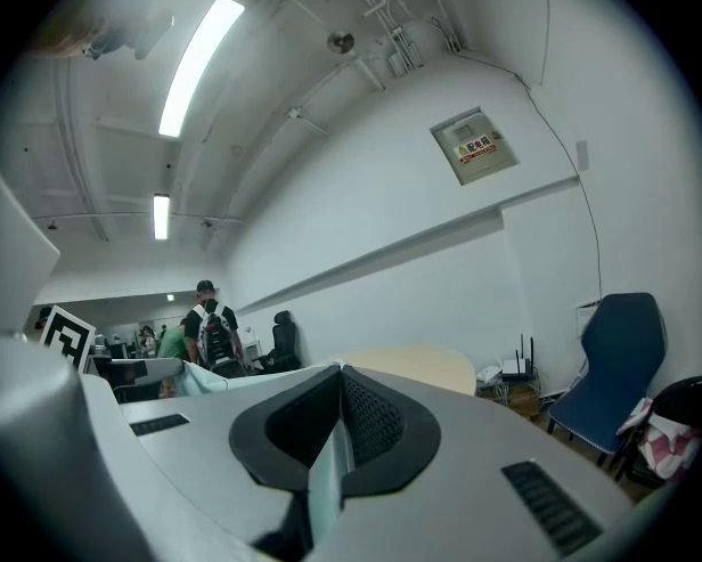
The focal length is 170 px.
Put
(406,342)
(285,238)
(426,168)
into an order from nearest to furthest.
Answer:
(426,168), (406,342), (285,238)

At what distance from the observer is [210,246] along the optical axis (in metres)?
3.15

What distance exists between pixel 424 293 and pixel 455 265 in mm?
328

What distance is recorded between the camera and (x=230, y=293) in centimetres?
335.2

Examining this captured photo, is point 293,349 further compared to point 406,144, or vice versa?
point 293,349

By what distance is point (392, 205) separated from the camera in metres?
1.28

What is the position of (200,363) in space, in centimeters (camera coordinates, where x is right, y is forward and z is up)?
(-133.7, 114.6, -73.4)

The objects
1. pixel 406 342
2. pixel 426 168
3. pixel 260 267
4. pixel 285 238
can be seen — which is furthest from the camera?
pixel 260 267

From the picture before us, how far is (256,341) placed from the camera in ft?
9.81

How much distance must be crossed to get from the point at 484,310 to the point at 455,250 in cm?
50.2

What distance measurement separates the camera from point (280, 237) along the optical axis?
2123 mm

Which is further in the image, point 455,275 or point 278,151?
point 278,151

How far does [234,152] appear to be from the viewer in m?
1.65

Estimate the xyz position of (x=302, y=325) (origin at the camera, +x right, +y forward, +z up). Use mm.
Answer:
(-646, 2220, -596)

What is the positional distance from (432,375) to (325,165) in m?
1.99

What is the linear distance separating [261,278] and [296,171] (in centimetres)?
161.9

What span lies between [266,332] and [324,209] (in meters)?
2.36

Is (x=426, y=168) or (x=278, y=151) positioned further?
(x=278, y=151)

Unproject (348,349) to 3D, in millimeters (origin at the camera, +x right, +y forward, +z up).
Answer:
(-29, 1810, -747)

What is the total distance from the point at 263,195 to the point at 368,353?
8.670ft

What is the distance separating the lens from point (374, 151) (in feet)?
4.31

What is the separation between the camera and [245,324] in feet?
11.01

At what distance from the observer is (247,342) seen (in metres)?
2.96
